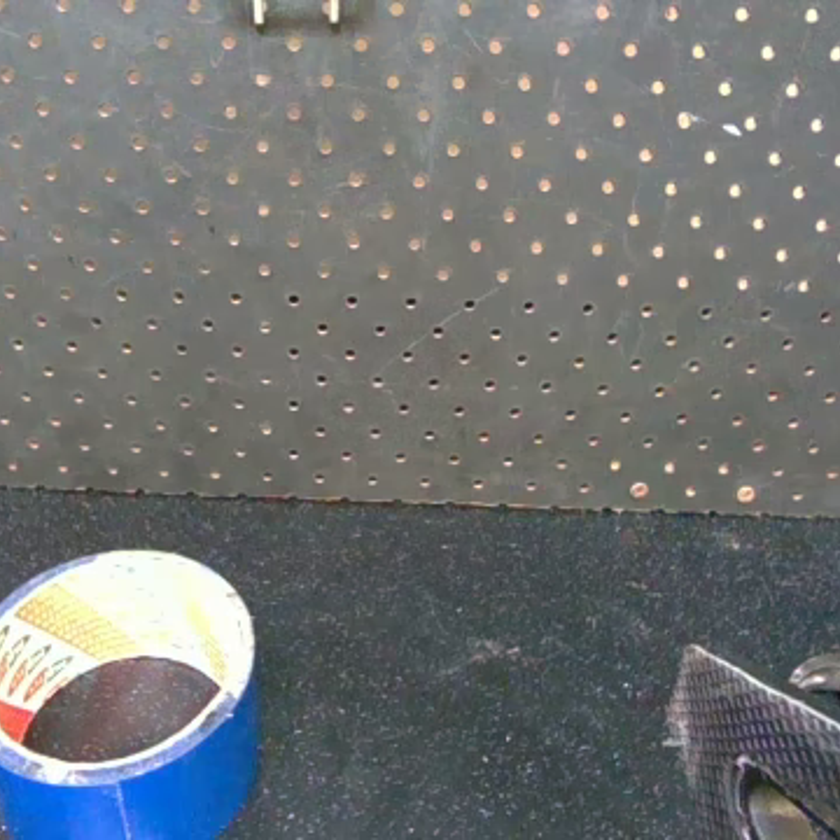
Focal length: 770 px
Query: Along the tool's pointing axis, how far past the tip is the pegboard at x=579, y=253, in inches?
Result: 9.6 in
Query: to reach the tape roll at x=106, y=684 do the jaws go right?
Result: no
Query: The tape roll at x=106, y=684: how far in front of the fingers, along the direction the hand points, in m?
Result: 0.130 m
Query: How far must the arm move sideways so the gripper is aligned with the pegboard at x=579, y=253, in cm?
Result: 10.4 cm right
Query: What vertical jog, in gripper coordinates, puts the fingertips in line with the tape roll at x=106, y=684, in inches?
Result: 5.7 in down
